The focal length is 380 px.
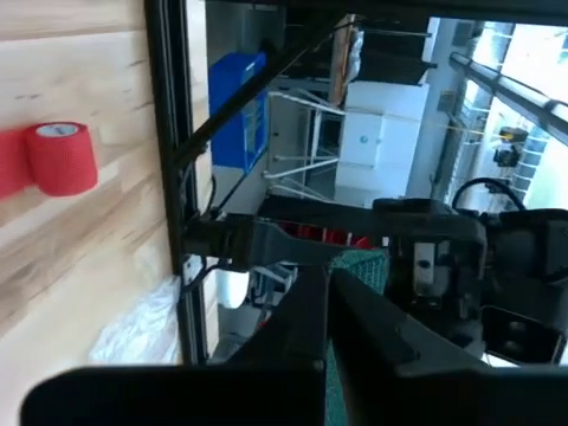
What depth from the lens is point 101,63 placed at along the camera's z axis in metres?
0.386

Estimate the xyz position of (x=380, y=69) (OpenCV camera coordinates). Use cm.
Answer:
(102.1, -151.7, 400.7)

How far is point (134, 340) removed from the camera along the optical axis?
1.737 feet

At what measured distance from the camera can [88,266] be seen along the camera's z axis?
412mm

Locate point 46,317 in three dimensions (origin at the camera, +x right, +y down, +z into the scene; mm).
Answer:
(-225, 100, 363)

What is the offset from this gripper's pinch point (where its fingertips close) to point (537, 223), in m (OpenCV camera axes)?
(0.167, -0.012, 0.156)

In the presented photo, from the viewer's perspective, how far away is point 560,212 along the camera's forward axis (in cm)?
26.4

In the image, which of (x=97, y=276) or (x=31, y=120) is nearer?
(x=31, y=120)

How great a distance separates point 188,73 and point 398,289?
44.8cm

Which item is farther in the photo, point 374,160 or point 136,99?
point 374,160

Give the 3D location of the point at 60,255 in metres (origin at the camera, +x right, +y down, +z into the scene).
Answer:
(-0.216, 0.041, 0.370)

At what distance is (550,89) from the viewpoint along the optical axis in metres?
2.781

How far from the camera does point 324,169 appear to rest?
504.2 cm

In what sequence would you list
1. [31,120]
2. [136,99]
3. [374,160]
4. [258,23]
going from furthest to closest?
[374,160] → [258,23] → [136,99] → [31,120]

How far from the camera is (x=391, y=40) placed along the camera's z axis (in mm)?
3920

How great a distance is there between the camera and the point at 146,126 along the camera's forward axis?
48.4 centimetres

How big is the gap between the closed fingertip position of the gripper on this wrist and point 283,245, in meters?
0.463

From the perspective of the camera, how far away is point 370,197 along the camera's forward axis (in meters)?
5.012

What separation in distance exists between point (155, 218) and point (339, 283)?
0.491 meters

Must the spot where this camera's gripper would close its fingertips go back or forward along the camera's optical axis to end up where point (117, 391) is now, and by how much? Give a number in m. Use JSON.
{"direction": "back", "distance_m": 0.075}

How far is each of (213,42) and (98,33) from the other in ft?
6.138

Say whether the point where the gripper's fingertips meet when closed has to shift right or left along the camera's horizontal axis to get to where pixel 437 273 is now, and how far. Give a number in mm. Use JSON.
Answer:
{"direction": "right", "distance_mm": 67}

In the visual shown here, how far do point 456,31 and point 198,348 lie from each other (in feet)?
15.691

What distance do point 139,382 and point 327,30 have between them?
1.468 feet

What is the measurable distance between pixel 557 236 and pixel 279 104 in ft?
15.372

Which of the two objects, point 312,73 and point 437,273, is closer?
point 437,273

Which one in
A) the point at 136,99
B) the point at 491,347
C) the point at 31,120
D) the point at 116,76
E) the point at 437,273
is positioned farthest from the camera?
the point at 136,99
